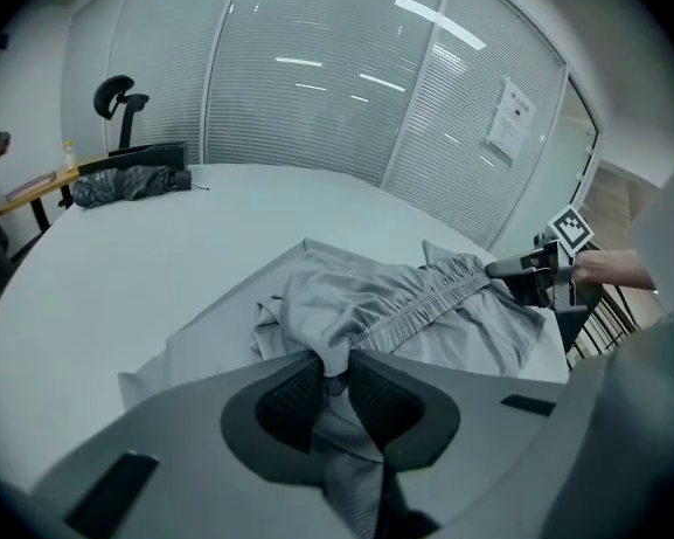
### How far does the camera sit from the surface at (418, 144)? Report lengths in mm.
Its depth is about 785 millimetres.

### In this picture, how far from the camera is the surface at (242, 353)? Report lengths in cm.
Maybe 10.0 centimetres.

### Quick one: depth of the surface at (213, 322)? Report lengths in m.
The camera is 0.109 metres from the surface at (213, 322).

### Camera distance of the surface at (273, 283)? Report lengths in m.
Around 0.153 metres.

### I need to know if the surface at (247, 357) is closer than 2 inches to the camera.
No

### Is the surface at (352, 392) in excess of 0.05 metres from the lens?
Yes

